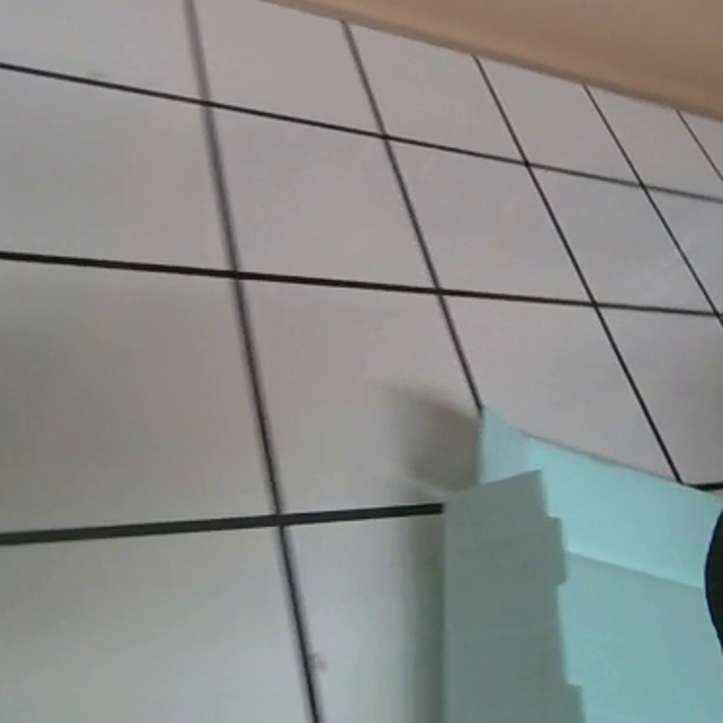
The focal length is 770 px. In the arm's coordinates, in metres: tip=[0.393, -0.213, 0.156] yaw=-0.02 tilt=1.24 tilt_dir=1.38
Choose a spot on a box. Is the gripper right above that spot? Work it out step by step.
Box: at (593, 568)
Where the gripper would land: below the image
Error right in the image ~ 0.181 m
Error up in the image ~ 0.076 m
Image right, in the arm's axes = (cos(yaw), sin(yaw)) = (cos(-0.02), sin(-0.02)) = (1.000, -0.020)
Image up, in the arm's axes = (-sin(yaw), cos(yaw)) = (0.020, 1.000)
Move = error right * image right + error up * image up = 0.181 * (1.000, -0.020) + 0.076 * (0.020, 1.000) = (0.183, 0.072) m
Target = tip + move = (0.393, -0.213) + (0.183, 0.072) = (0.576, -0.141) m
Length of the move = sqrt(0.183**2 + 0.072**2) = 0.197 m
Lined up (within 0.02 m)? 0.197 >= 0.02, so no
